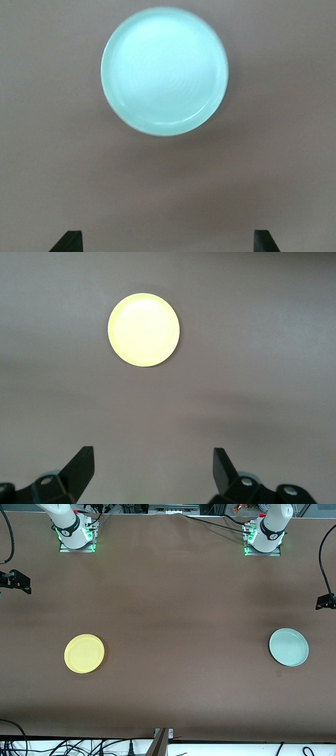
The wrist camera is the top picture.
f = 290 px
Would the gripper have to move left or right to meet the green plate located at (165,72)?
left
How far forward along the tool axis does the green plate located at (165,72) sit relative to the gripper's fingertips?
28 centimeters
